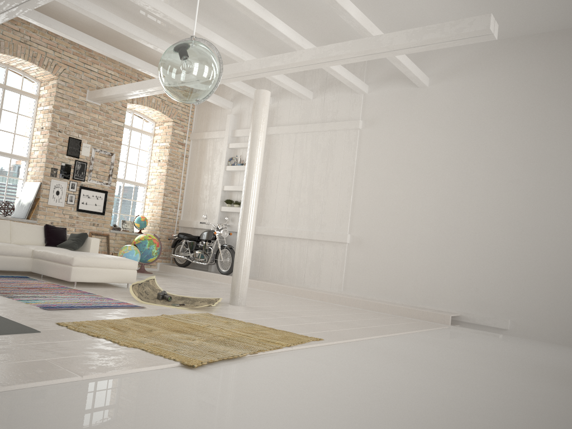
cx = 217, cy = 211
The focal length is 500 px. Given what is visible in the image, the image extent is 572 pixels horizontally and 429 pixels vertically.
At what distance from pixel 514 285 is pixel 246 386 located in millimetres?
6423

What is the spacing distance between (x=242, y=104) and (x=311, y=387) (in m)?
9.37

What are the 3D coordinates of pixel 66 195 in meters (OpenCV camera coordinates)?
(-3.08, -0.33, 10.19)

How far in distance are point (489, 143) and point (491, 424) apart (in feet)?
21.3

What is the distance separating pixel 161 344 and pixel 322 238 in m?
6.59

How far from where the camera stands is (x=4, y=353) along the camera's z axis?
3.03 metres

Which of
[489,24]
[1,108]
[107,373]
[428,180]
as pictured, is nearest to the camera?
[107,373]

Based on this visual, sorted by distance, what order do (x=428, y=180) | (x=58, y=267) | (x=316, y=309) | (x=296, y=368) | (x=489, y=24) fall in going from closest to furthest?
(x=296, y=368), (x=489, y=24), (x=58, y=267), (x=316, y=309), (x=428, y=180)

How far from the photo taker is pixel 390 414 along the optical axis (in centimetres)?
284

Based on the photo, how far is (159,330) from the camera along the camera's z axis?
438cm

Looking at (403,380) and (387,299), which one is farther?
(387,299)

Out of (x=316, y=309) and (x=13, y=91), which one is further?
(x=13, y=91)

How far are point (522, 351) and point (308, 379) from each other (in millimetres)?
4160

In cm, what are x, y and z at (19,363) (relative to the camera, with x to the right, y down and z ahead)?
(-114, 87, 286)

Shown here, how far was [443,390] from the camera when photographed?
11.7 ft

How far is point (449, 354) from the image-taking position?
16.9 ft

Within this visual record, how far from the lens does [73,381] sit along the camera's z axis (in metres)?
2.72

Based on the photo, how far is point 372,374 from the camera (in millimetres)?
3796

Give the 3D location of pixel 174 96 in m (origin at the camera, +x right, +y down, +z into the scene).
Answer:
(-0.35, -0.92, 3.99)

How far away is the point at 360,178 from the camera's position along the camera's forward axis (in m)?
9.62

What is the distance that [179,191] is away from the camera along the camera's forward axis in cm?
1255

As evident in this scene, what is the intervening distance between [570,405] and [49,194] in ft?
28.8

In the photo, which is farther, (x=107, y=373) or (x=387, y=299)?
(x=387, y=299)
